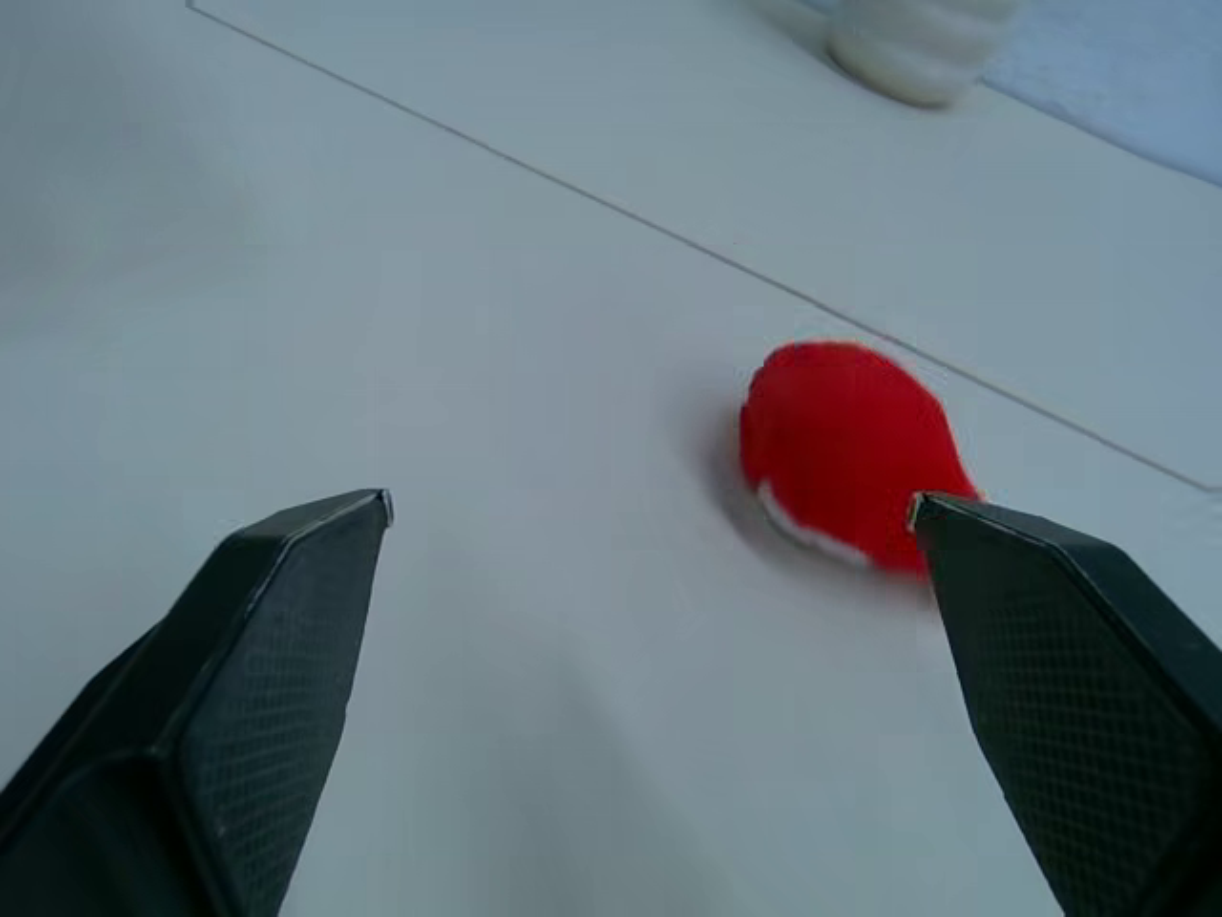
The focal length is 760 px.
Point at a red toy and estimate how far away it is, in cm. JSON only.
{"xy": [839, 444], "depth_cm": 18.5}
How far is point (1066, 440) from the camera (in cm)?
27.8
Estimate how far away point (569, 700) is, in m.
0.151
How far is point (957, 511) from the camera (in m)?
0.090
